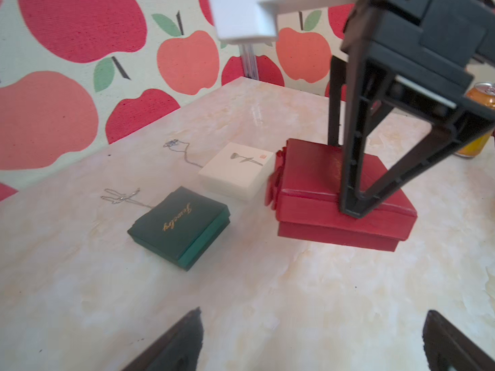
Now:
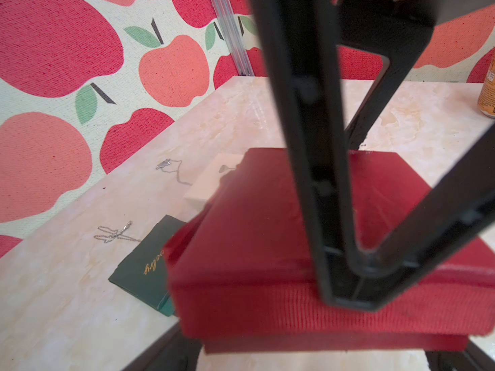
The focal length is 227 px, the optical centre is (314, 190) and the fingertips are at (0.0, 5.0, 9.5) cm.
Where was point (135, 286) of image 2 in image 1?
[153, 240]
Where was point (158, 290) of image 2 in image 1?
[176, 245]
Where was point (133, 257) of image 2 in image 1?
[151, 216]
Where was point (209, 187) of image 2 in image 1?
[222, 169]
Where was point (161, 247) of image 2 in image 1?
[179, 210]
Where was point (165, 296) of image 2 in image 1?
[183, 250]
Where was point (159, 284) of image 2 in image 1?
[176, 241]
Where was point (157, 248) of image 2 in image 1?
[175, 211]
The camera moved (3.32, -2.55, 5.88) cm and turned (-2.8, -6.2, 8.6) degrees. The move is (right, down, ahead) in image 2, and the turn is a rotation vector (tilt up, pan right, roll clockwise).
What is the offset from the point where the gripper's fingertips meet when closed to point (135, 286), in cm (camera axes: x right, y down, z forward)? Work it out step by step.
In image 1: (153, 240)
Lens distortion: small
With the camera's turn undone = (153, 240) rotated by (2.8, 6.2, -8.6) degrees = (196, 246)
Disparity in x = 196 - 135 = 61 px
Pixels from centre = 196 - 314 = -118 px
Depth = (focal length · move right - pixels from centre · move ahead) / disparity = (227 · 3.32 - (-118) · 5.88) / 61 = (753.64 - (-693.84)) / 61 = 1447.48 / 61 = 23.7 cm
Right of the camera ≈ -18.6 cm
Down from the camera ≈ 9.4 cm
From the fingertips = (right, down, depth) - fingertips = (-18.6, 9.4, 23.7) - (0.0, 5.0, 9.5) = (-18.6, 4.4, 14.2) cm
Between the fingers? no
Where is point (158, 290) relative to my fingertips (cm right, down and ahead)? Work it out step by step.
In image 1: (176, 245)
Lens distortion: small
With the camera's turn undone = (176, 245) rotated by (2.8, 6.2, -8.6) degrees = (217, 248)
Disparity in x = 217 - 158 = 59 px
Pixels from centre = 217 - 314 = -97 px
Depth = (focal length · move right - pixels from centre · move ahead) / disparity = (227 · 3.32 - (-97) · 5.88) / 59 = (753.64 - (-570.36)) / 59 = 1324 / 59 = 22.4 cm
Right of the camera ≈ -15.3 cm
Down from the camera ≈ 9.2 cm
From the fingertips = (right, down, depth) - fingertips = (-15.3, 9.2, 22.4) - (0.0, 5.0, 9.5) = (-15.3, 4.2, 12.9) cm
Between the fingers? no
